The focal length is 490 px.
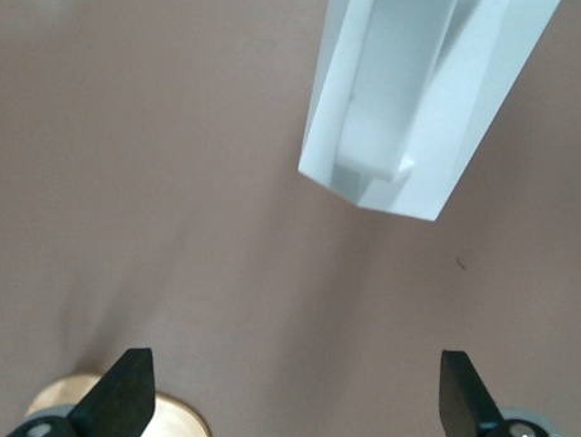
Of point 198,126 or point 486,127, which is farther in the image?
point 198,126

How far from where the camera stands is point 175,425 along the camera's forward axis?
589mm

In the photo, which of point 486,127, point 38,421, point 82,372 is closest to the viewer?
point 38,421

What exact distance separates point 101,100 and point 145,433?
0.398 m

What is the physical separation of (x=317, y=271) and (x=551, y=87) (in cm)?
39.3

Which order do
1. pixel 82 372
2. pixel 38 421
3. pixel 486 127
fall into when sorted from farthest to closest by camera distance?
pixel 82 372 → pixel 486 127 → pixel 38 421

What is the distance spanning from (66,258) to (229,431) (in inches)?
11.14

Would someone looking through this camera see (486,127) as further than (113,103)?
No

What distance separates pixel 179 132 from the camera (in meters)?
0.604

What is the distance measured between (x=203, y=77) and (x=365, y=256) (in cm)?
29.9

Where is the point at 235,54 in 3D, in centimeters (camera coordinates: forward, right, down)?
(60.6, -6.8, -20.4)

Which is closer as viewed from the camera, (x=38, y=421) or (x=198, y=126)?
(x=38, y=421)

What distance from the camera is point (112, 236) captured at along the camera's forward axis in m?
0.601

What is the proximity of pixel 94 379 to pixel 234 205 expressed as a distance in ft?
0.847

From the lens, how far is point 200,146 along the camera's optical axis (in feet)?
1.981

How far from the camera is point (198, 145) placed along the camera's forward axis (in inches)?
23.77

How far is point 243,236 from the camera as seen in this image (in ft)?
1.980

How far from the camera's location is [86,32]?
602mm

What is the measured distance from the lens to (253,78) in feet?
1.988

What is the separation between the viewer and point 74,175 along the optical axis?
0.600 meters

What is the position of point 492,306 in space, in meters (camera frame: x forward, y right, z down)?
(0.610, 0.258, 0.113)

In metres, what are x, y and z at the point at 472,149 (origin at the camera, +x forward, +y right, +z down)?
(0.256, 0.098, -0.037)
